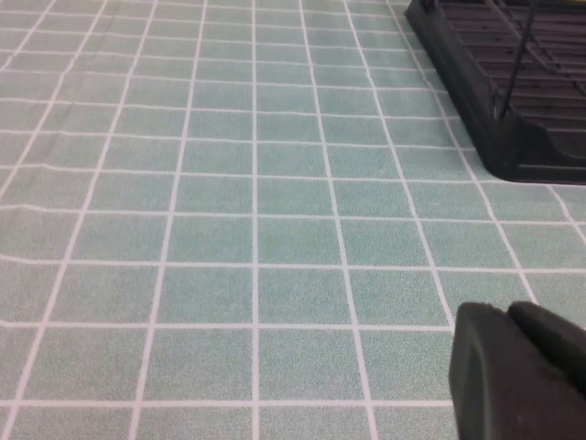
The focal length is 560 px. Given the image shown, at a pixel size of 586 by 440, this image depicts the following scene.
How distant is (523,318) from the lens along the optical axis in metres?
0.10

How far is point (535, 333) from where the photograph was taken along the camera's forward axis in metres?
0.10

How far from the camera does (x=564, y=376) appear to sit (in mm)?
84

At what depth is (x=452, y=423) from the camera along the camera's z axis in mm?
247

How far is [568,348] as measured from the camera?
0.09 meters

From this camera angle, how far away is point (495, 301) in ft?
0.97
